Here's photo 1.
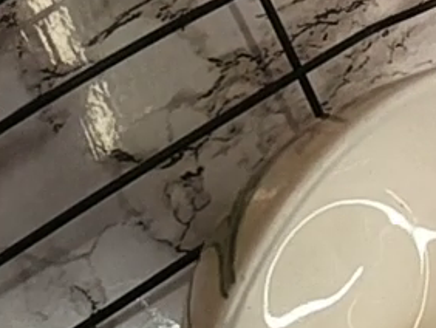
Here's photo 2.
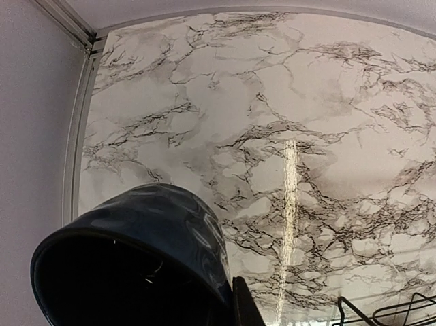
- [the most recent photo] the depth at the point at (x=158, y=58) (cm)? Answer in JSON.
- {"answer_cm": 29.5}
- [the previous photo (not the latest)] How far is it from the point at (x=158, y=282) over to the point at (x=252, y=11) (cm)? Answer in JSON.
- {"answer_cm": 8.5}
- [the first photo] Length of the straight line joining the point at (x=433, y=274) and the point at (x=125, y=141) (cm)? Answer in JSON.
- {"answer_cm": 10.0}
